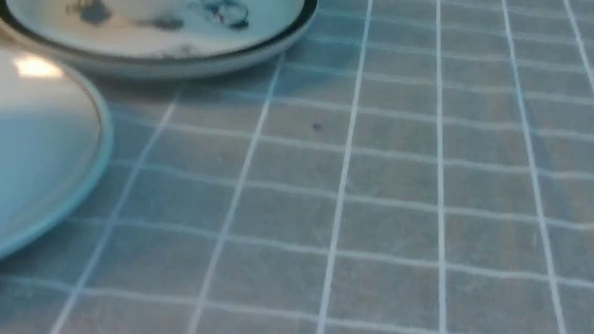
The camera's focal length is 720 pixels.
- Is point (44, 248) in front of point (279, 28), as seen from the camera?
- Yes.
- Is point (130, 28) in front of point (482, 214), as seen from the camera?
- No.
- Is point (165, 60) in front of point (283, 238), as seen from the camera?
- No.
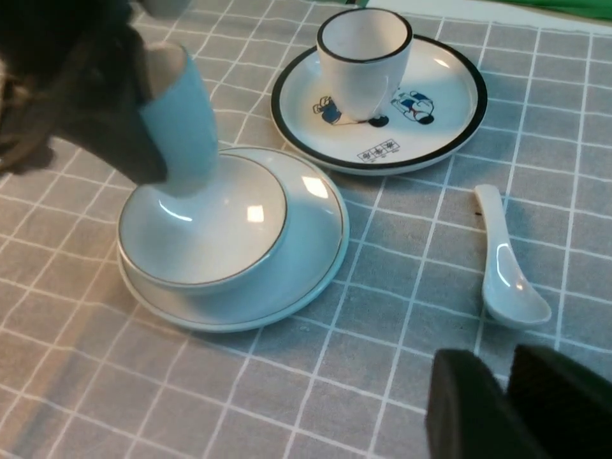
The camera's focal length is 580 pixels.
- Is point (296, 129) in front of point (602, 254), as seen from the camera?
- No.
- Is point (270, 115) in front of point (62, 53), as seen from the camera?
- No.
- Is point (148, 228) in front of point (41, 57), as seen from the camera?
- No.
